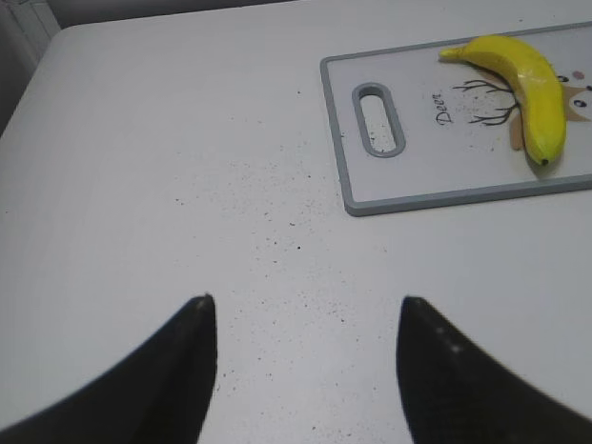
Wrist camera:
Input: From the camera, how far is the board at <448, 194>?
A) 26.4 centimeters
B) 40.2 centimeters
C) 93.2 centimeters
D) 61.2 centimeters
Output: B) 40.2 centimeters
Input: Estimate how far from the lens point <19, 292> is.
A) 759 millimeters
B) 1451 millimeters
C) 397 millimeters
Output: C) 397 millimeters
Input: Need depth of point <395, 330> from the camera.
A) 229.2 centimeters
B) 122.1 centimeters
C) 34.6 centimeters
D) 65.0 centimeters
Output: C) 34.6 centimeters
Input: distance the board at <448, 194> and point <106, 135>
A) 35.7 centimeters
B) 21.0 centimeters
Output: A) 35.7 centimeters
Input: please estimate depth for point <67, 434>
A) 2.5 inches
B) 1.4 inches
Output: A) 2.5 inches
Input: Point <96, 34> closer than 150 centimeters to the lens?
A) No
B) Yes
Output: B) Yes
